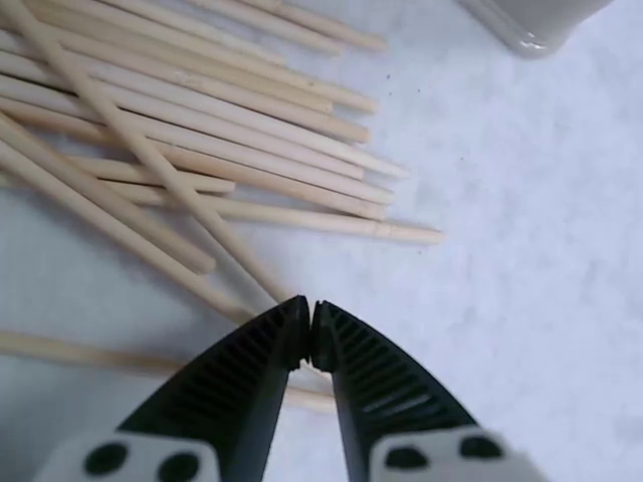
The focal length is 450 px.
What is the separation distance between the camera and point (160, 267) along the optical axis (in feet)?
0.42

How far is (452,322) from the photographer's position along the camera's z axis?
16.1 cm

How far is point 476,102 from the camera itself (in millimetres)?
169

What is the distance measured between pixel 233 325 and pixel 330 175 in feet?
0.18

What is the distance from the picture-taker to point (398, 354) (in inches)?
4.11

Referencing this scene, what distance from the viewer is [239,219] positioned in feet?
0.46

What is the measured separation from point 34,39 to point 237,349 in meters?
0.10

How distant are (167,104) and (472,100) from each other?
0.11m

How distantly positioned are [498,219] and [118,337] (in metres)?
0.13

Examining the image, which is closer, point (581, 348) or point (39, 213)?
point (39, 213)

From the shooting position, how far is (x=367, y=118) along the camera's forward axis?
0.517 ft

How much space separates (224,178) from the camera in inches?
5.48

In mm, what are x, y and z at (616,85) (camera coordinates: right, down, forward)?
(121, -66, 193)

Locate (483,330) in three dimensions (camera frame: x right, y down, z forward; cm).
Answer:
(5.5, 3.2, 16.5)

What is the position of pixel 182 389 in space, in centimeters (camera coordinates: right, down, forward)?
(-3.0, 3.0, 9.2)

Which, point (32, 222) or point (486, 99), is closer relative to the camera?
point (32, 222)

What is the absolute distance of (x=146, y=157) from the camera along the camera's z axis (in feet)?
0.42

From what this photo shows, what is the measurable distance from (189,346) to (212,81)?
8.0 centimetres

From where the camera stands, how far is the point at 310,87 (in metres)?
0.15

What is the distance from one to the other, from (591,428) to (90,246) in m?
0.19
